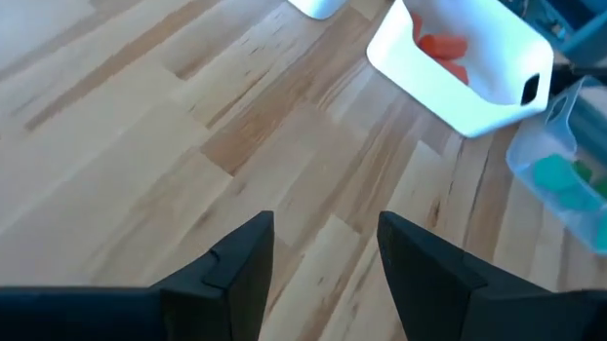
Along the viewing direction, how far away is the point at column 7, row 322?
A. 35 mm B. 9 mm C. 22 mm D. 14 mm
A
Depth to the point at column 159, row 79, please.
A. 138 mm B. 569 mm C. 280 mm
C
Is the point at column 561, row 126 less than 740 mm away from where the picture was taken?
A. Yes B. No
A
Determine whether the point at column 507, row 148 is positioned at a distance of less than 1000 mm from the camera.
A. Yes B. No
A
Range to the point at column 151, row 39?
A. 576 mm B. 292 mm C. 410 mm D. 208 mm
B
